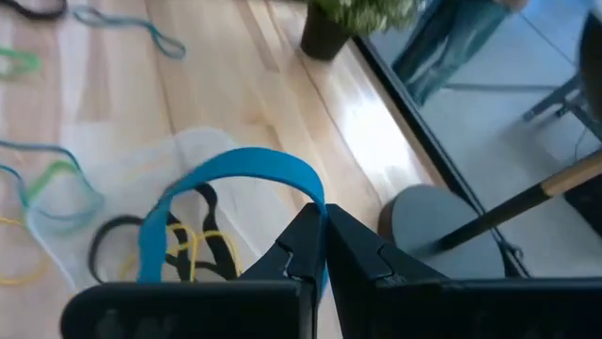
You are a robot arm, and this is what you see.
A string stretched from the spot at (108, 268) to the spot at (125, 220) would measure 3.9 cm.
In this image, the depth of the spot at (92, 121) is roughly 30.5 cm.
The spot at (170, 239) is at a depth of 25.8 cm.
